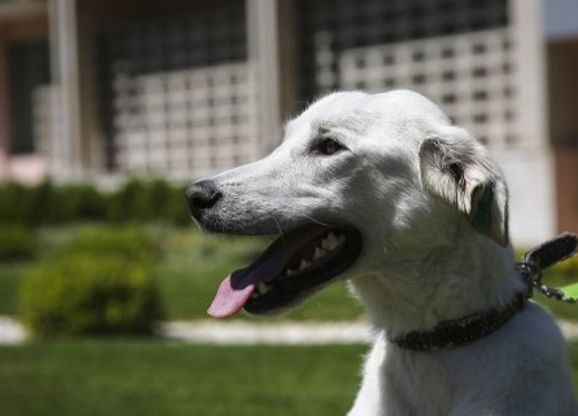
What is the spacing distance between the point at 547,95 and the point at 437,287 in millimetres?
15005

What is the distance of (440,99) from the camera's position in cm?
1928

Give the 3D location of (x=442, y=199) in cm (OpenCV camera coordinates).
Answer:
(37, -2, 268)

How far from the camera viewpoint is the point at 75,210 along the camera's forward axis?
2236cm

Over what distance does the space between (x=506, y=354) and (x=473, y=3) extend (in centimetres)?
1696

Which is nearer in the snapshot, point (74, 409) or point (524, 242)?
point (74, 409)

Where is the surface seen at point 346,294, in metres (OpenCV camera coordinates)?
(0.69, 1.05, 13.25)

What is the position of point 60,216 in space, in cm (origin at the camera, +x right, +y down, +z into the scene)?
(-466, 17, 2253)

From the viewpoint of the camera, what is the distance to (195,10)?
79.4 ft

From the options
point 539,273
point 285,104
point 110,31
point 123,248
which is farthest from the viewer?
point 110,31

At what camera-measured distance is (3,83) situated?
27582mm

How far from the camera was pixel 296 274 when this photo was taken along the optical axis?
2.72 m

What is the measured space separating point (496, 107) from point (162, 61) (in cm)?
844

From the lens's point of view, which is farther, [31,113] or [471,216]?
[31,113]

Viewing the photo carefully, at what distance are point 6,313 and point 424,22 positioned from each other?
383 inches

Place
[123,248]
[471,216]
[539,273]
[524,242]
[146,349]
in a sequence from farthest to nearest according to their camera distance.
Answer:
[524,242] > [123,248] > [146,349] > [539,273] > [471,216]

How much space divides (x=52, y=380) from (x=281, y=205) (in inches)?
224

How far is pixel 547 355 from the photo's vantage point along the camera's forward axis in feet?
8.82

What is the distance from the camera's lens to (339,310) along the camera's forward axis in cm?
1225

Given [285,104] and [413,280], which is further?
[285,104]

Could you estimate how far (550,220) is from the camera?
16.8 m

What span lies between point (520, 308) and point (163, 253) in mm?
17271

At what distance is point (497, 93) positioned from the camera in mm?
18466
